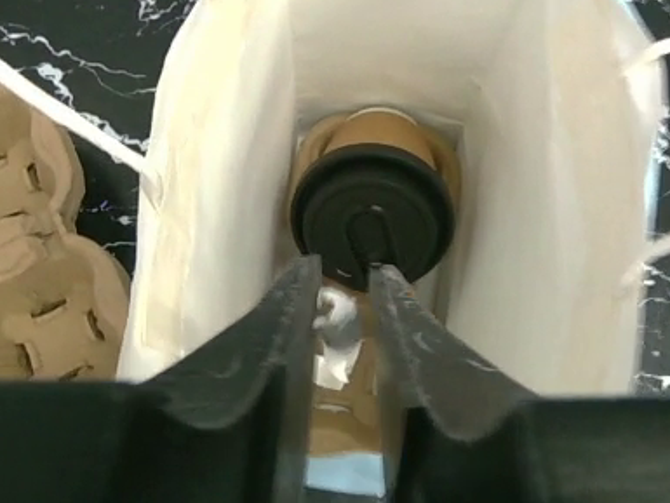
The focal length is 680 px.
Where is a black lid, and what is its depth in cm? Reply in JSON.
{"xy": [369, 204], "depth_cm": 35.2}
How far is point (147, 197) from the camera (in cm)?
18.8
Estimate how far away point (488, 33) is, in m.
0.33
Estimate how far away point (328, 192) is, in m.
0.35
